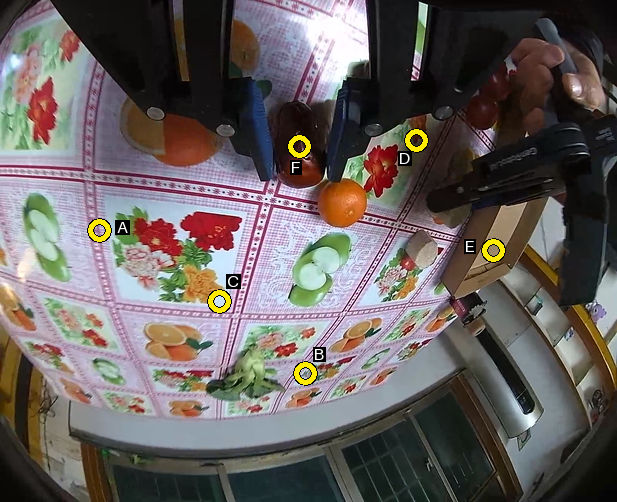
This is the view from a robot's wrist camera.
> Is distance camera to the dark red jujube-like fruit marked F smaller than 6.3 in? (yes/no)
yes
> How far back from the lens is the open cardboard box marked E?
about 12.5 in
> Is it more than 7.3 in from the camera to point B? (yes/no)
yes
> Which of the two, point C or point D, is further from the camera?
point C
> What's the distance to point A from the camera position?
about 4.8 in
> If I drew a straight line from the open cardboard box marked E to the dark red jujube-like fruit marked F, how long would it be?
about 15.9 in
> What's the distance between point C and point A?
about 4.7 in
